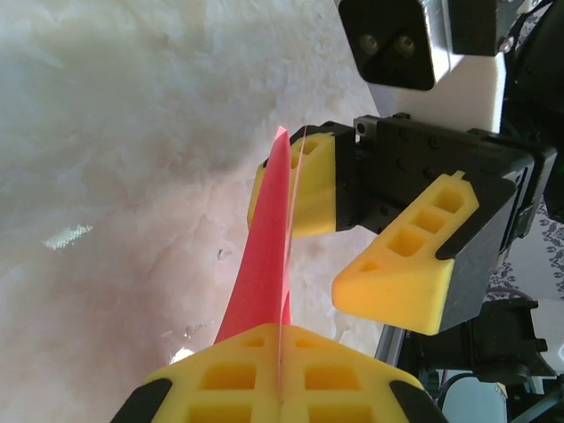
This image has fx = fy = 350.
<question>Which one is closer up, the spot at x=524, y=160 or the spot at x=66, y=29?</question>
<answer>The spot at x=524, y=160</answer>
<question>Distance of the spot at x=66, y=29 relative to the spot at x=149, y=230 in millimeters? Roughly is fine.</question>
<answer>116 mm</answer>
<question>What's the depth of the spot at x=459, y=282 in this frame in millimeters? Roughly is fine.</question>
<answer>107 mm</answer>
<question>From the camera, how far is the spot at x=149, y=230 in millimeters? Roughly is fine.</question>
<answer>200 mm</answer>
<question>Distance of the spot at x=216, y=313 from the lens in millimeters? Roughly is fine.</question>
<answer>225 mm</answer>
